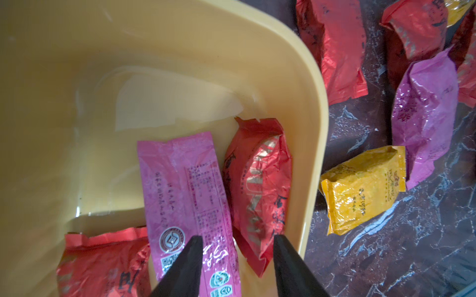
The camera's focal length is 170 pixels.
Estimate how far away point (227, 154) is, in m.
0.140
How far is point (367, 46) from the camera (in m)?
0.178
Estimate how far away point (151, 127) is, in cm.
12.8
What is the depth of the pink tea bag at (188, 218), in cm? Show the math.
Real size: about 5.4 cm
Opposite edges: (147, 224), (229, 213)
Size in pixels = sqrt((229 - 147)^2 + (224 - 213)^2) = 83 px
Depth = focal length * real size / size in pixels = 170 * 5.4 / 83 = 11.1 cm
